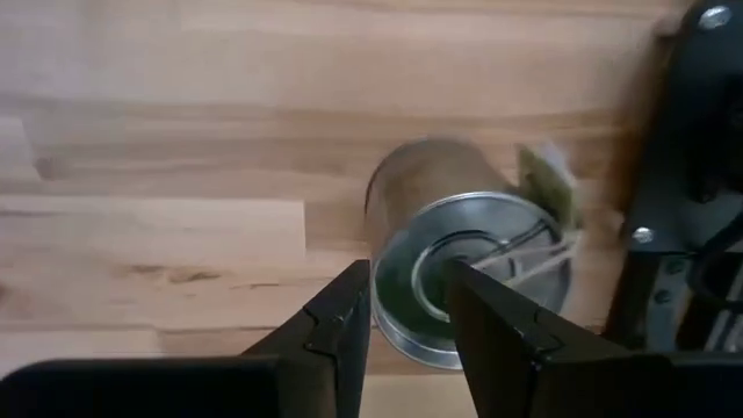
**So is the silver cup at (464,218) left of the fingers, or right of them?**
right

**What is the depth value of the silver cup at (464,218)? Use cm.**
12.8 cm

**How much do I need to move up or down, in my own frame, to center the gripper on the silver cup at (464,218)? Use cm.**
up 0.8 cm

